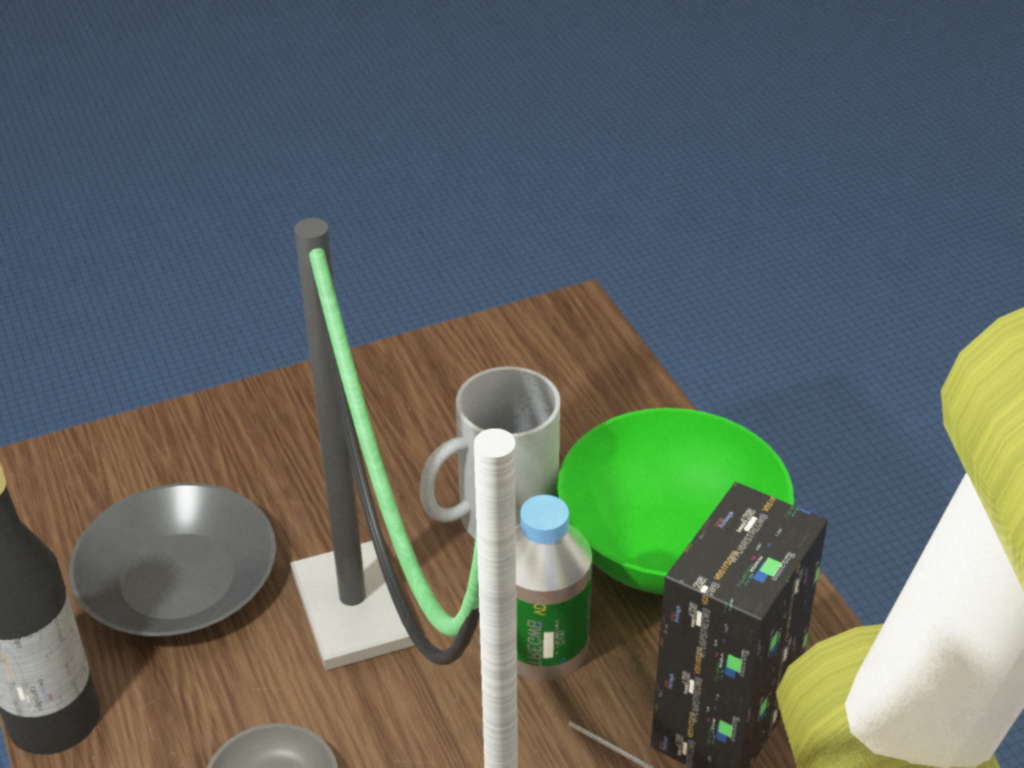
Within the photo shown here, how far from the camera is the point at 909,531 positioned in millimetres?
2029

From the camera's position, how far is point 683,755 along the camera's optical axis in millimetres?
1018

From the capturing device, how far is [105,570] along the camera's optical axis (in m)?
1.14

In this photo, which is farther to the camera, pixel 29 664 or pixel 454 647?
pixel 29 664

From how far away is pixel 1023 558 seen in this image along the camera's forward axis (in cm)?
63.5

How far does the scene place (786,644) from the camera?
3.217ft

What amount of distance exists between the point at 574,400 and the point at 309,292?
399 mm

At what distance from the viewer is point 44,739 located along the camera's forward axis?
102.2 centimetres

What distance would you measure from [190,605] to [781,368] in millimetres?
1302

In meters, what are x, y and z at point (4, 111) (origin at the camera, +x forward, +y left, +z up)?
(2.772, 0.872, 0.468)

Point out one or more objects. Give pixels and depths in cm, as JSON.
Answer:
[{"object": "mug", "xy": [509, 411], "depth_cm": 116.6}, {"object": "bottle", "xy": [551, 591], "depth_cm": 101.4}]

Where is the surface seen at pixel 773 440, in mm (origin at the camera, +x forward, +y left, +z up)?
(2153, -349, -75)

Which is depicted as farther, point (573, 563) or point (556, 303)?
point (556, 303)

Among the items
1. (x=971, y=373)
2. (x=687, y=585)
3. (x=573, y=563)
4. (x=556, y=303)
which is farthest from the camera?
(x=556, y=303)

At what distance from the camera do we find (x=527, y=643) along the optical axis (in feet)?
3.45

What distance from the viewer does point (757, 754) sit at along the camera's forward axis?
1.03 metres

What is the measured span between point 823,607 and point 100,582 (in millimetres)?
504

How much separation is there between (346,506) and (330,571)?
0.342 ft
